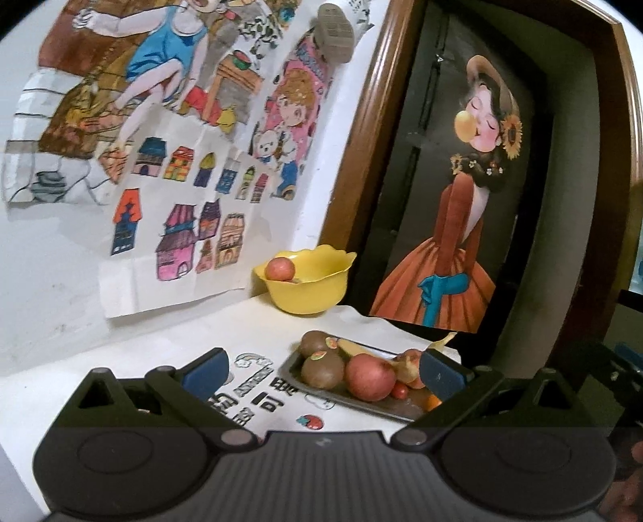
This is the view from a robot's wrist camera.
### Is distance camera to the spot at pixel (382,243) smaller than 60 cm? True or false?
false

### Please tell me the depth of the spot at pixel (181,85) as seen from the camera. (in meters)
0.284 m

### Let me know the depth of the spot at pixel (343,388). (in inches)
15.6 in

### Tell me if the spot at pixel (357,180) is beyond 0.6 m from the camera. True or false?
true

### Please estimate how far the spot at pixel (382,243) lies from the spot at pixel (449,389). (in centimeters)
95.2 cm

